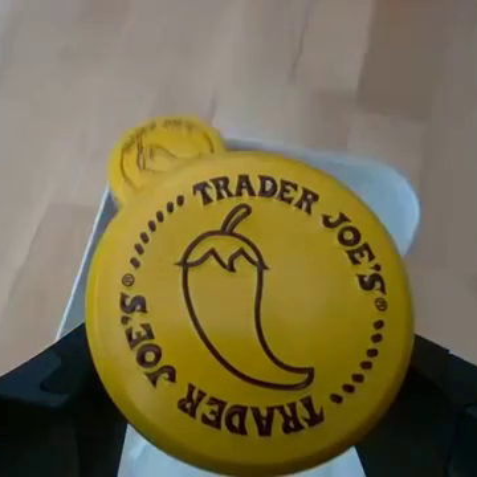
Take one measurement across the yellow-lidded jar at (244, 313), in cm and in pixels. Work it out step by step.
Real span: about 4.7 cm
Opposite edges: (86, 313), (411, 313)
Span in pixels = 411 - 86 = 325 px
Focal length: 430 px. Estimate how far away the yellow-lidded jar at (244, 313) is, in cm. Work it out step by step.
Depth = focal length * real span / span in pixels = 430 * 4.7 / 325 = 6.2 cm
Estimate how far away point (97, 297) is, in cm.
6.4
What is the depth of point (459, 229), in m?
0.26
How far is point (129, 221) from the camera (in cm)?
6.7
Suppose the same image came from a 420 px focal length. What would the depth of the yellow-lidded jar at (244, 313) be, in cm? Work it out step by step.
Depth = focal length * real span / span in pixels = 420 * 4.7 / 325 = 6.1 cm
